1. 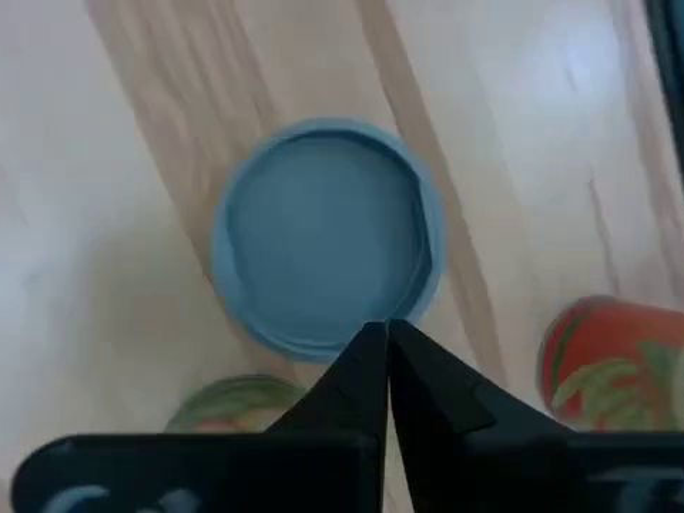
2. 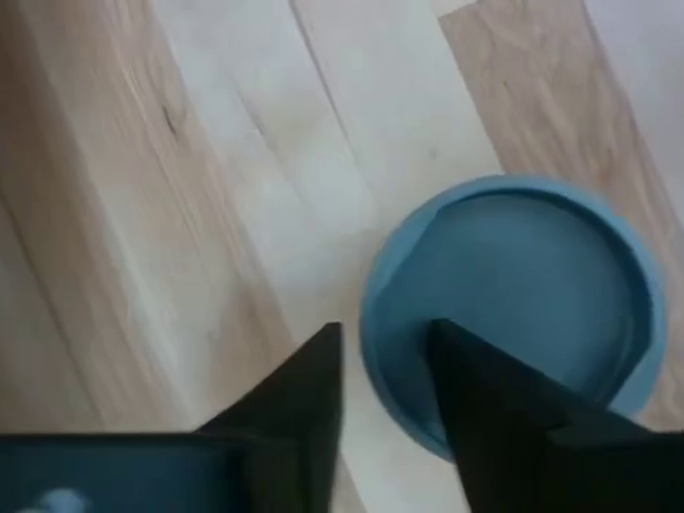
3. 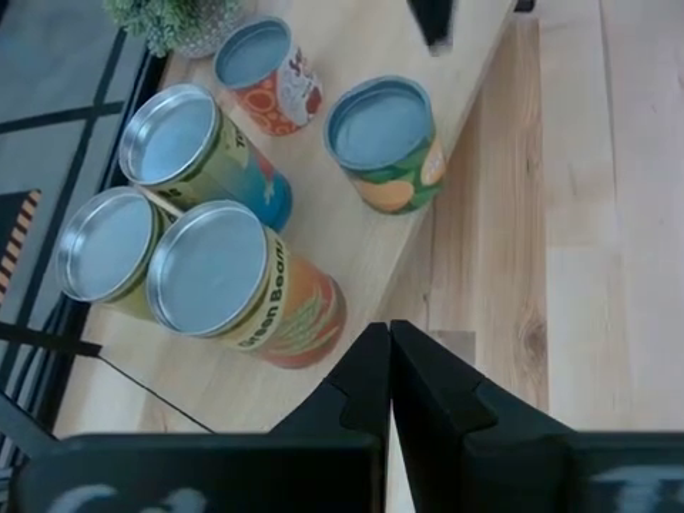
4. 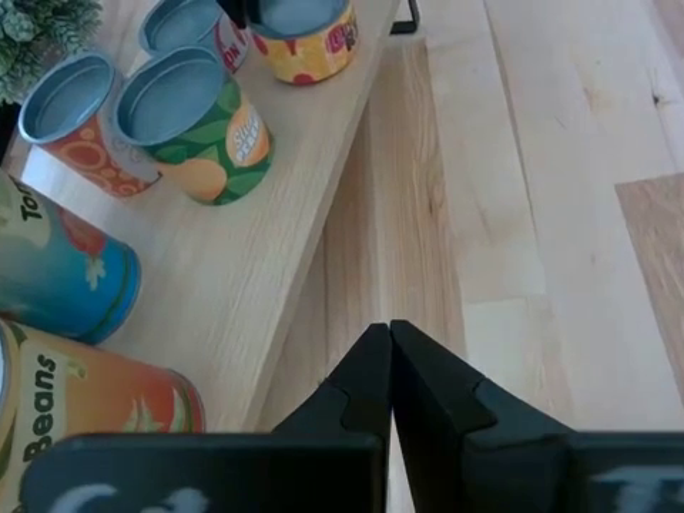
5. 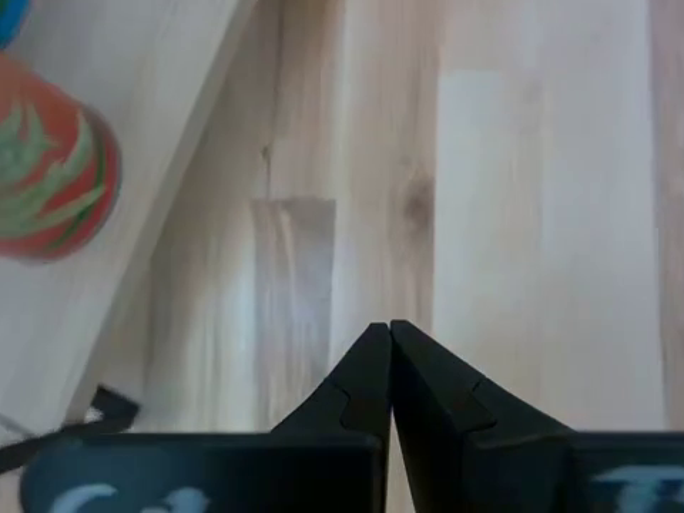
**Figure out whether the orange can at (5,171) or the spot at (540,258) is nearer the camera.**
the orange can at (5,171)

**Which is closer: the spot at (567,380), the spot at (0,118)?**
the spot at (0,118)

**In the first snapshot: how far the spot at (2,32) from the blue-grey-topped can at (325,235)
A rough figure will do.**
about 5 inches

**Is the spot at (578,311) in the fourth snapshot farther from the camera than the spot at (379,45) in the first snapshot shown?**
yes

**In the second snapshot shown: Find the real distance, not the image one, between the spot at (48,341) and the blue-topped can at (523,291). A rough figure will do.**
about 6 inches

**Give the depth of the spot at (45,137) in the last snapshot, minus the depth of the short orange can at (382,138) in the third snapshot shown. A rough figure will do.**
-5 inches

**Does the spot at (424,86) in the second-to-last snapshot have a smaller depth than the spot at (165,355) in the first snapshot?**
no

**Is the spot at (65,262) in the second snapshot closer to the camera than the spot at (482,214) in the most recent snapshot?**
yes

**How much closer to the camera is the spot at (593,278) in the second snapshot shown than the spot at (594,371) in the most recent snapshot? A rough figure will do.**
3 inches

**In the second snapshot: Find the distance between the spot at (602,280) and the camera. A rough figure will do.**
about 4 inches

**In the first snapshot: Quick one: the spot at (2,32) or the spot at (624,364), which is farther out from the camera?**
the spot at (624,364)

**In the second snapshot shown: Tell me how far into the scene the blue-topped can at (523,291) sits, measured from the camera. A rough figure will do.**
about 4 inches

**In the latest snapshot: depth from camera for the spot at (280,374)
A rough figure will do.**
about 8 inches

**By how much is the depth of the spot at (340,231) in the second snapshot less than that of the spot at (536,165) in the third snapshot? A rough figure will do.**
7 inches

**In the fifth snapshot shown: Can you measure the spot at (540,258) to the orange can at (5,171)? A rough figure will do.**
about 7 inches

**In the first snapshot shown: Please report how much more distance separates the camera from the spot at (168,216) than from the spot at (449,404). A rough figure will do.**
about 4 inches

